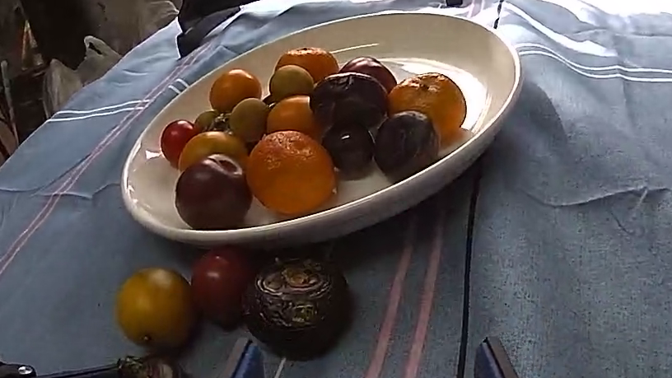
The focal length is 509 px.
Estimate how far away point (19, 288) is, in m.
0.292
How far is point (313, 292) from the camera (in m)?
0.194
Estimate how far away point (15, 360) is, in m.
0.237
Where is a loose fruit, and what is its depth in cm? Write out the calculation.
Location: (295, 295)
Edge pixels: (244, 308), (351, 308)
Size in the image = 351 - 244 = 107 px
Real size ≈ 4.2 cm
Distance = focal length * real size / size in the image = 509 * 4.2 / 107 = 20.0 cm
